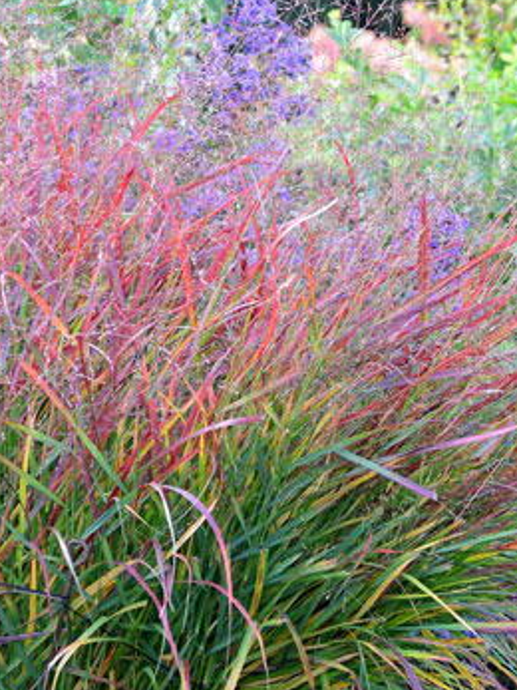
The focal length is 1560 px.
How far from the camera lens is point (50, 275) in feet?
8.43

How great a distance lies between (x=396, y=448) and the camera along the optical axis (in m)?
2.55

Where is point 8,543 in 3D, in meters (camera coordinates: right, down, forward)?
(-0.36, 0.29, 2.26)

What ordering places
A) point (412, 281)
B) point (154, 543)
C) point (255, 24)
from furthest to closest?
1. point (255, 24)
2. point (412, 281)
3. point (154, 543)

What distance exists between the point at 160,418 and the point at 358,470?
0.32 metres

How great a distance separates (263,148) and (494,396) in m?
0.81

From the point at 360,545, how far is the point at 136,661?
397mm

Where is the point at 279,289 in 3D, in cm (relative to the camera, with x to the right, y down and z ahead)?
(3, -9, 245)

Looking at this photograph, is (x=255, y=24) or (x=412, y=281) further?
(x=255, y=24)

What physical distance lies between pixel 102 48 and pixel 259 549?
7.13ft

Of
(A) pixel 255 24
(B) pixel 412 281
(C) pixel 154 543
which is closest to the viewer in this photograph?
(C) pixel 154 543

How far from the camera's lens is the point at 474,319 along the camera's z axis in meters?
2.72

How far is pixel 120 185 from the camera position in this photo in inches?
100.0

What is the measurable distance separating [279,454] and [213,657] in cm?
33

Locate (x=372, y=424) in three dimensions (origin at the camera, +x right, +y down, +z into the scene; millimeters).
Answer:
(186, 130, 2541)

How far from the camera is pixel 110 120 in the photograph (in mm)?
3073

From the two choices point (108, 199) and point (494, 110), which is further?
point (494, 110)

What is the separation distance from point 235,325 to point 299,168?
30.8 inches

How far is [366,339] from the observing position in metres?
2.55

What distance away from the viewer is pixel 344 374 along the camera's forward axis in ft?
8.29

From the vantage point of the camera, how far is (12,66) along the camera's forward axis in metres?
3.19

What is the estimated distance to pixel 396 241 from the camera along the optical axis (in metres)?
2.92
